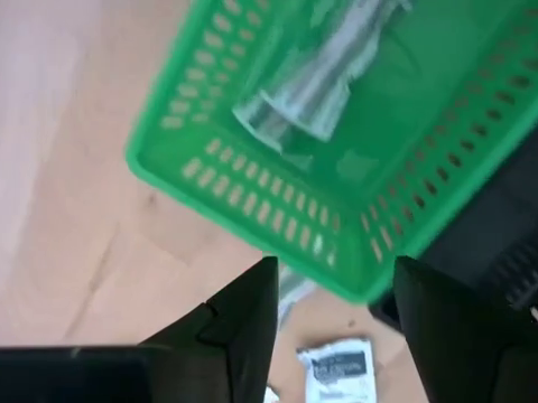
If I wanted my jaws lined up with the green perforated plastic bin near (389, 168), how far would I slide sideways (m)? Right 0.034 m
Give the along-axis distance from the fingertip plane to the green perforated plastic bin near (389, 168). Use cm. 8.0 cm
